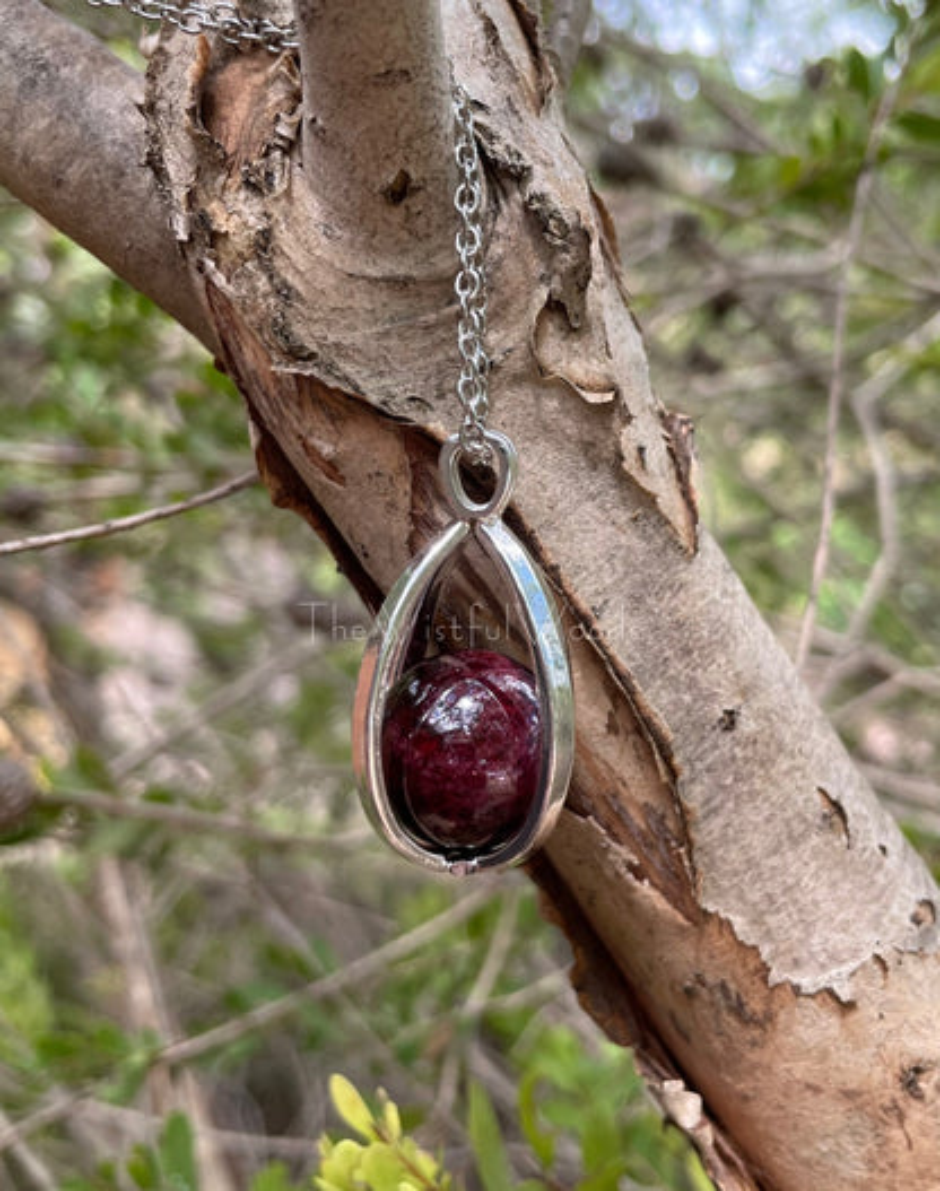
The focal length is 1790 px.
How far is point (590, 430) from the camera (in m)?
0.104
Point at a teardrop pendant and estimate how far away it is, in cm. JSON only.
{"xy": [466, 706], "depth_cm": 10.9}
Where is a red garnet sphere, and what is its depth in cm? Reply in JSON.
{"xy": [464, 746], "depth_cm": 11.0}
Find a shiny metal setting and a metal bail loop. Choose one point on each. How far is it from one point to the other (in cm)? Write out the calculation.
Shiny metal setting: at (398, 651), depth ~ 11.0 cm
Metal bail loop: at (500, 477), depth ~ 10.2 cm
Offset in the image plane ~ 1.2 cm
Depth offset = 11.0 - 10.2 = 0.8 cm
Straight-line distance = sqrt(offset in the image plane**2 + depth offset**2) = sqrt(1.2**2 + 0.8**2) = 1.4 cm
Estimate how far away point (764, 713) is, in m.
0.108
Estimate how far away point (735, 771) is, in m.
0.107
